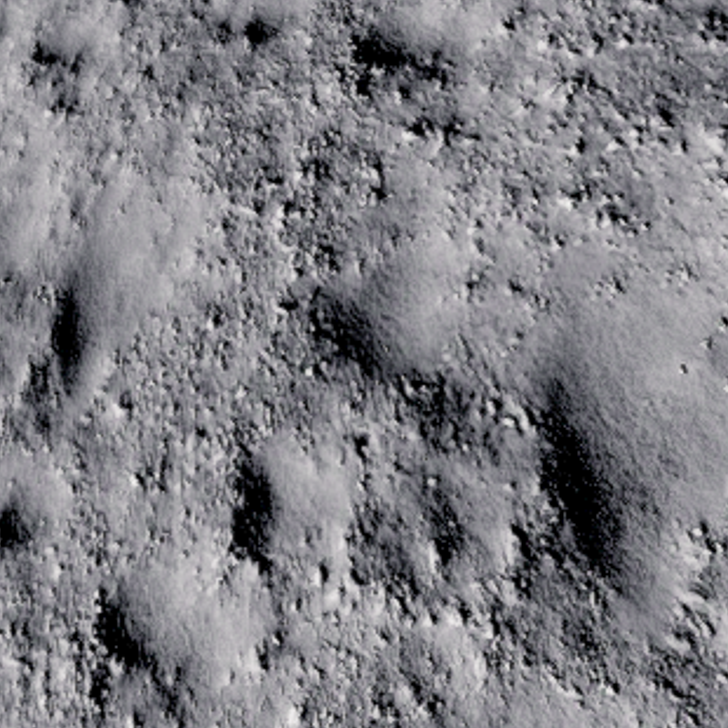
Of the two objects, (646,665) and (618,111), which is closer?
(646,665)

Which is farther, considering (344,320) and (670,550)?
(344,320)

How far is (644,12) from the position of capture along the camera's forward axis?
14.0 feet

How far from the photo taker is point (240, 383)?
495 centimetres

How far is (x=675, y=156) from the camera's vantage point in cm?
384

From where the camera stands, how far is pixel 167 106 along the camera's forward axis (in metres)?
6.46

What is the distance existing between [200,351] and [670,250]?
310 cm

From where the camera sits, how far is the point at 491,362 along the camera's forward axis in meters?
4.03

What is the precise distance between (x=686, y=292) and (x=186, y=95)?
4.56m

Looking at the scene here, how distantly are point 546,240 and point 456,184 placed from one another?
0.78 metres

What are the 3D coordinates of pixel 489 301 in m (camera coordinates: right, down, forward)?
(0.73, -0.36, 4.17)

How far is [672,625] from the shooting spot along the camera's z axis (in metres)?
3.14

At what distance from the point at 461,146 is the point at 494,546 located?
247cm

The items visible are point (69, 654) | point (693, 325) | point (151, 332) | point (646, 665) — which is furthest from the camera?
point (151, 332)

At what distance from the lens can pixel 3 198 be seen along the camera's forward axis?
723 centimetres

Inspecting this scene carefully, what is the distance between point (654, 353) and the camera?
3562 millimetres

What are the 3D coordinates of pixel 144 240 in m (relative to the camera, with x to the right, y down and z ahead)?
(-1.60, -0.96, 5.97)

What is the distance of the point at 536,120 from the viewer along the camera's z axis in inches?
174

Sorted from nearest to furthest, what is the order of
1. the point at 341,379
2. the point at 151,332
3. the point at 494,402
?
1. the point at 494,402
2. the point at 341,379
3. the point at 151,332

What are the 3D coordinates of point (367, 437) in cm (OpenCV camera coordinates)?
(5, 40, 430)

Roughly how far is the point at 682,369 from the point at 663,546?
2.73 ft

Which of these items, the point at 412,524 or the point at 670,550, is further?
the point at 412,524

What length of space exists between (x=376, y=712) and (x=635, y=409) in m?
1.90
